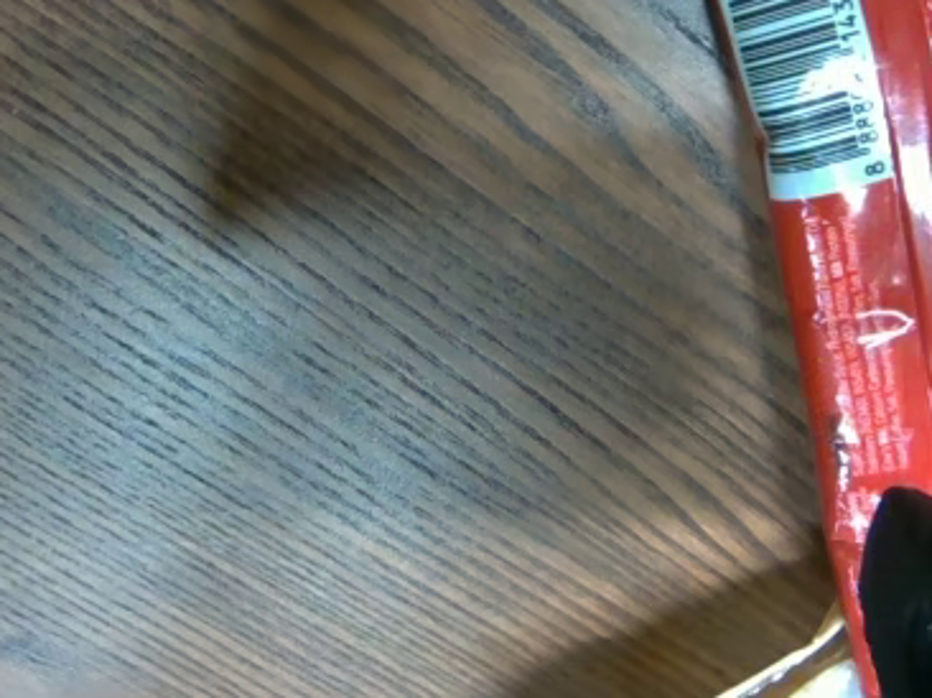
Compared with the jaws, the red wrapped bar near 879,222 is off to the right.
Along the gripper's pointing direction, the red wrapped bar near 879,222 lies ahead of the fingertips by 3 cm.
